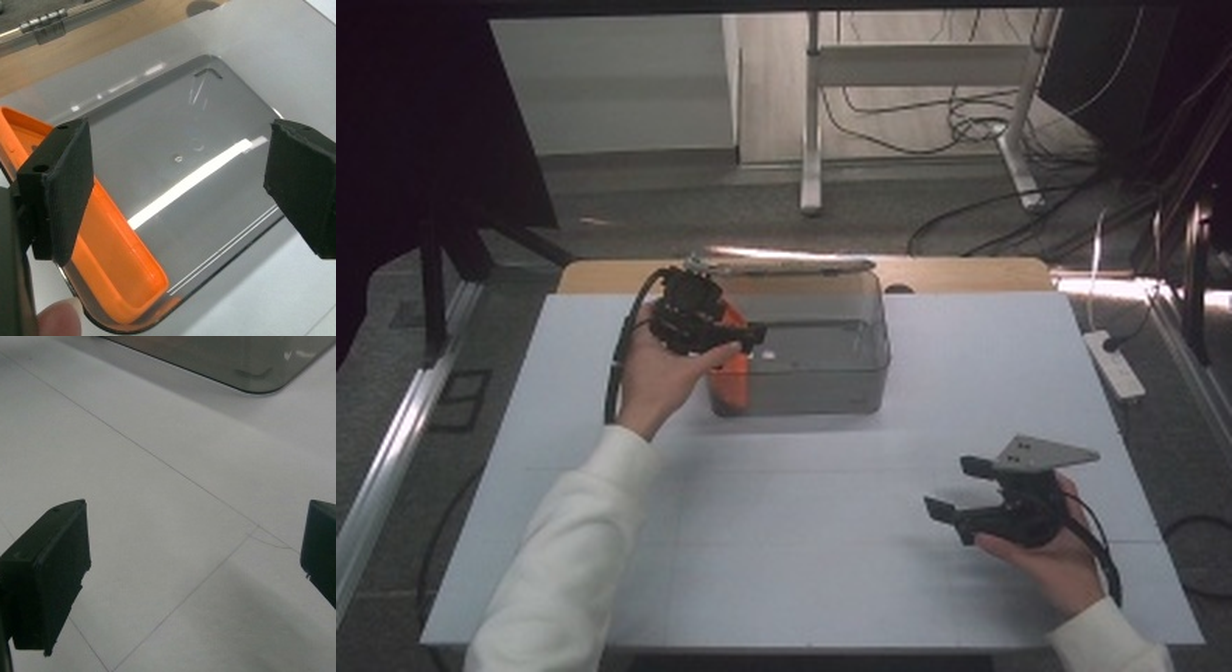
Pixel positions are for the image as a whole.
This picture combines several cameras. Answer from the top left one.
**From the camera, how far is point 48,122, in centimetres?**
I'd say 26.2 centimetres.

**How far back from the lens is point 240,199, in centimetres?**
Roughly 25.1 centimetres from the viewpoint.

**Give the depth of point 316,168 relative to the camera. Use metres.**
Roughly 0.087 metres from the viewpoint.

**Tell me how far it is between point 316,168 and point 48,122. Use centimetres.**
Close to 23.2 centimetres.

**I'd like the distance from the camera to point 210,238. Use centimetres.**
I'd say 23.4 centimetres.

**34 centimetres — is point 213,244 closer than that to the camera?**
yes

